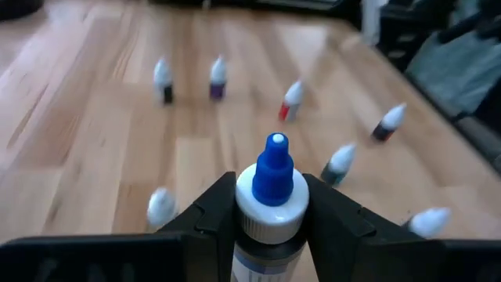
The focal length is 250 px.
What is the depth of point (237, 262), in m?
0.103
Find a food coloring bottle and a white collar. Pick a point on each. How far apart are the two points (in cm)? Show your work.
Food coloring bottle: pixel (273, 195), depth: about 8.6 cm
White collar: pixel (269, 219), depth: about 8.5 cm
Difference across the image: about 0.8 cm
Depth difference = 8.6 - 8.5 = 0.1 cm
Total distance = sqrt(difference across the image^2 + depth difference^2) = sqrt(0.8^2 + 0.1^2) = 0.8 cm
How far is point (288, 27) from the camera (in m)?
0.477
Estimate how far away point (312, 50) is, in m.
0.431
